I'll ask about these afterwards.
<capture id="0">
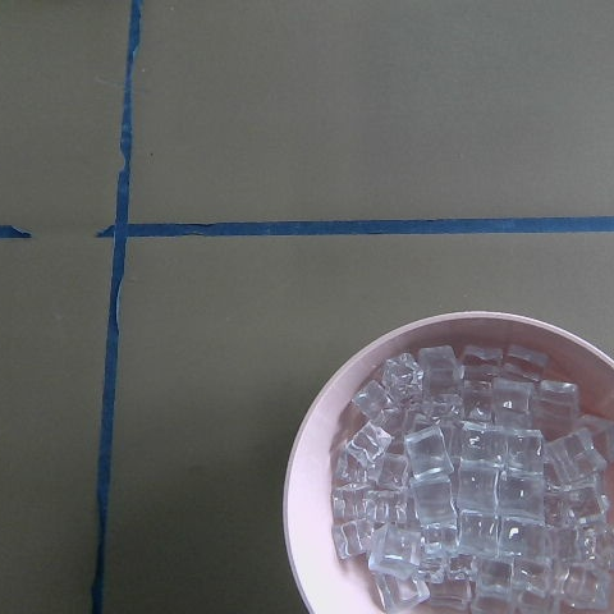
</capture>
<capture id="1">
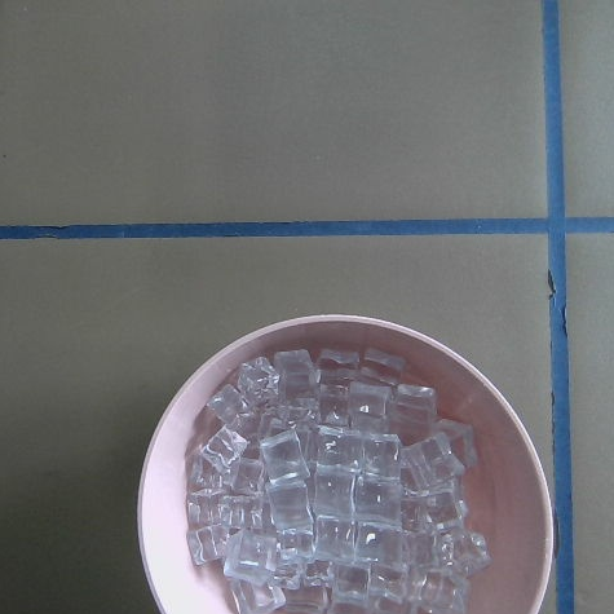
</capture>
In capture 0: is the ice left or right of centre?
right
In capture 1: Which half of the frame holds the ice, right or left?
left
